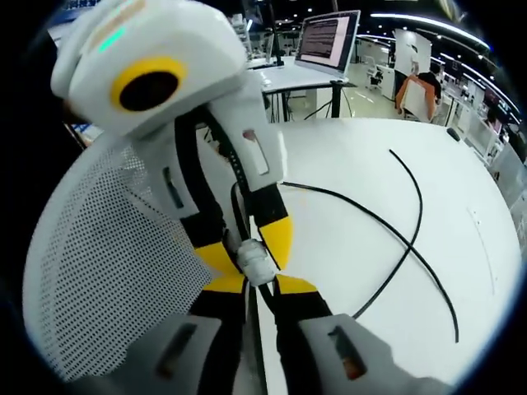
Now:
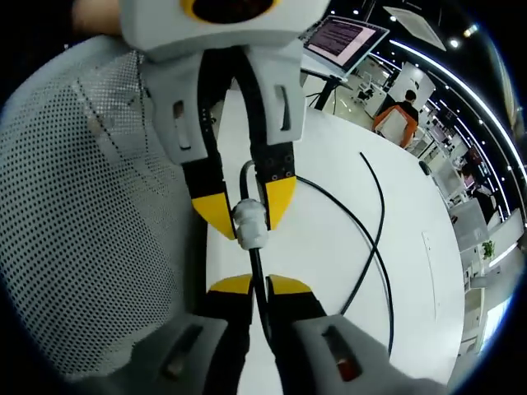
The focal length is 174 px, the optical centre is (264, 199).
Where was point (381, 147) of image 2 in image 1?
[406, 133]
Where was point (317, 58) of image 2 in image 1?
[313, 67]
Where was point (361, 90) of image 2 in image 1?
[370, 75]
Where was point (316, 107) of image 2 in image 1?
[333, 115]
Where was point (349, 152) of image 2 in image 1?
[377, 154]
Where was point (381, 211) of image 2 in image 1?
[420, 204]
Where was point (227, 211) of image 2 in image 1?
moved
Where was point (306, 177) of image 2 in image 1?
[338, 195]
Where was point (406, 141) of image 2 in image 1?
[431, 110]
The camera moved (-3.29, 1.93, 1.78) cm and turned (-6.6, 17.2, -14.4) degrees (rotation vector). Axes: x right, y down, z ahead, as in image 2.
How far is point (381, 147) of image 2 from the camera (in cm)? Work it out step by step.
Same point in image 1: (406, 133)
Lens distortion: too large to triangulate
Depth by eye ~ 52.9 cm
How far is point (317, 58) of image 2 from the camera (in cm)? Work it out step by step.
Same point in image 1: (313, 67)
Lens distortion: too large to triangulate
Depth by eye ~ 44.7 cm
